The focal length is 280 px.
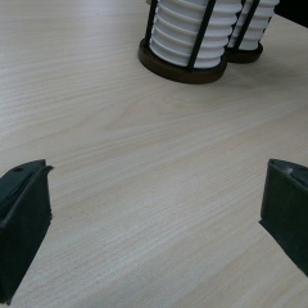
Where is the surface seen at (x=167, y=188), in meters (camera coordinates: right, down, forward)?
(0.009, 0.024, 0.196)

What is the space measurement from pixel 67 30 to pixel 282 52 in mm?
314

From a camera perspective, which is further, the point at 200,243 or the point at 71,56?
the point at 71,56

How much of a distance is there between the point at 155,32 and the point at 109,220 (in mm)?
217

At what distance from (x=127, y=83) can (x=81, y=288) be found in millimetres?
200

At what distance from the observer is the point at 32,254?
0.081 m

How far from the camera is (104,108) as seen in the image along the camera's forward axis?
0.806 feet

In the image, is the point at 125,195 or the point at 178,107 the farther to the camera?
the point at 178,107

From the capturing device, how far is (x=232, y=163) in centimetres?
22.9

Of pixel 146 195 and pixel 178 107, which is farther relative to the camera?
pixel 178 107

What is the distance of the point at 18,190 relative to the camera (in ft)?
0.245

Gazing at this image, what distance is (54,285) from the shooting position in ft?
0.444

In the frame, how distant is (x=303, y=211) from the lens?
3.19 inches

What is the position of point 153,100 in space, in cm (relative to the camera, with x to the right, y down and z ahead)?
(-0.1, -5.1, 26.9)

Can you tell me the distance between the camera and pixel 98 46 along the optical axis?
32.7cm

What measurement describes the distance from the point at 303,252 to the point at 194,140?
0.163 meters

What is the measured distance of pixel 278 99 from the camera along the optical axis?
0.323m
